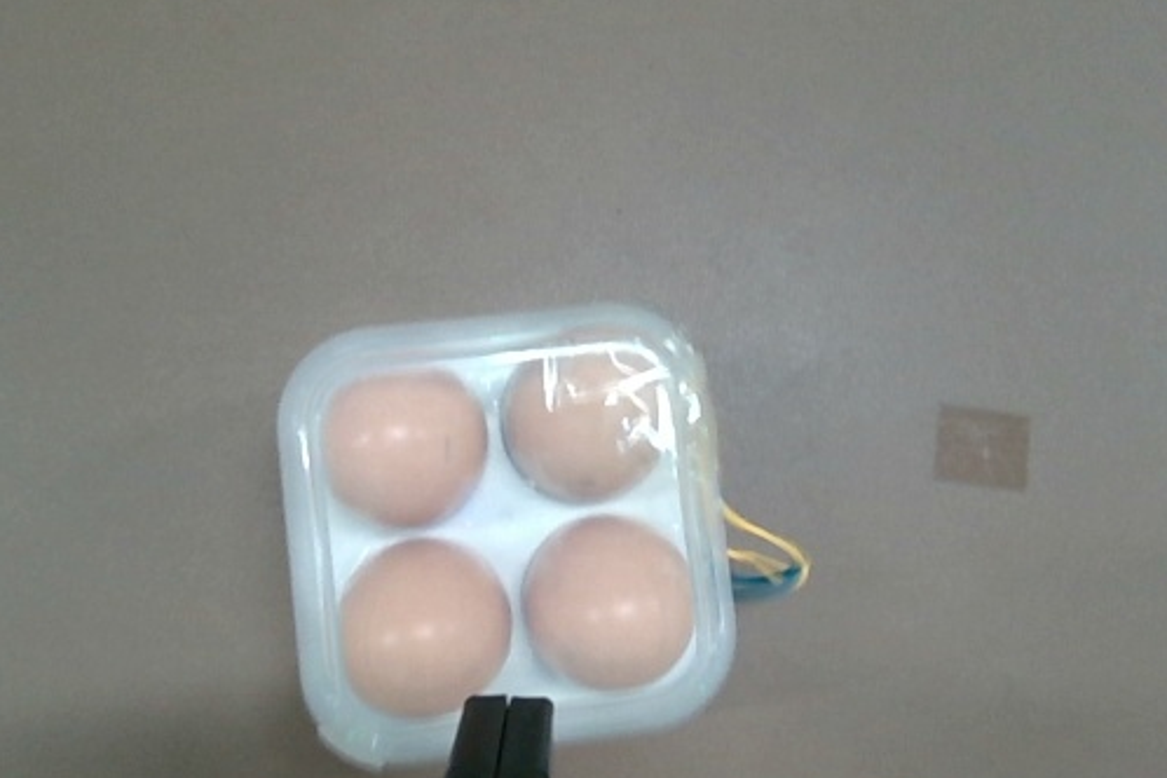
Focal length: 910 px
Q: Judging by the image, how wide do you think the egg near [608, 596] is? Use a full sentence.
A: The true width of the egg near [608, 596] is 39 mm.
